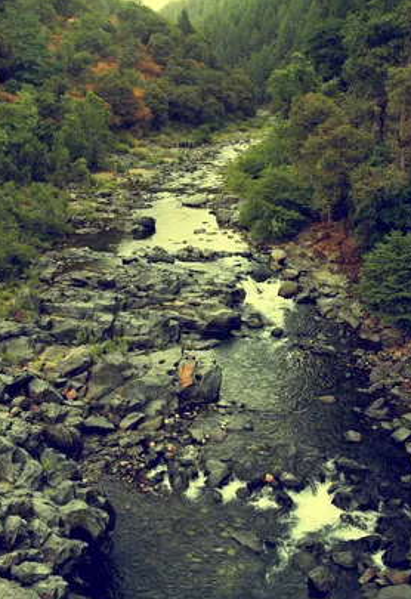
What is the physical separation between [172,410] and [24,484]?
9359 mm

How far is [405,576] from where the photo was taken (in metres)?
19.9

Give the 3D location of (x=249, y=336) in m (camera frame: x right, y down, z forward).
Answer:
(2.90, 2.46, 38.14)

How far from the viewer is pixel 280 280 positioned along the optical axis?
47.0m

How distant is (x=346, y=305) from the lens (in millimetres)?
41142

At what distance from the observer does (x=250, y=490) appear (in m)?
24.3

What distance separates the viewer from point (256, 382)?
32.8 m

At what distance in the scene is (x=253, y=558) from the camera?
2102 centimetres

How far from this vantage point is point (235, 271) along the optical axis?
48.3 meters

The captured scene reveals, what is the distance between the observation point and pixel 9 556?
1832 centimetres

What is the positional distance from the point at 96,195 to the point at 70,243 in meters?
17.1

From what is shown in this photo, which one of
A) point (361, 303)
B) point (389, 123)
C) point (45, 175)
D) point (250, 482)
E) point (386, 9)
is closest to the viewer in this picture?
point (250, 482)

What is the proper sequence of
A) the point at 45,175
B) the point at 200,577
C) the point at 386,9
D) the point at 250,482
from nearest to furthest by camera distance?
the point at 200,577 → the point at 250,482 → the point at 386,9 → the point at 45,175

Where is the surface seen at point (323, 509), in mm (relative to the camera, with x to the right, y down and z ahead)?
(4816, 8606, 23391)

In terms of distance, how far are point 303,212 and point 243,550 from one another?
4022 cm

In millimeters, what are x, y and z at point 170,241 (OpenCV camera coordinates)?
(-3397, -5621, 56127)

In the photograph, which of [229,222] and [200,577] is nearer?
[200,577]

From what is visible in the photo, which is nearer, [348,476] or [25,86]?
[348,476]

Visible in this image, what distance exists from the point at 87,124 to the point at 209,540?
68.6 metres

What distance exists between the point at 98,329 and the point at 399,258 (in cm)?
1968

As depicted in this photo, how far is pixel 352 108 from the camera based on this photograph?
48417 millimetres

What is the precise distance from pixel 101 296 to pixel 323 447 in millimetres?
19769

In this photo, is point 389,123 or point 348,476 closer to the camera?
point 348,476
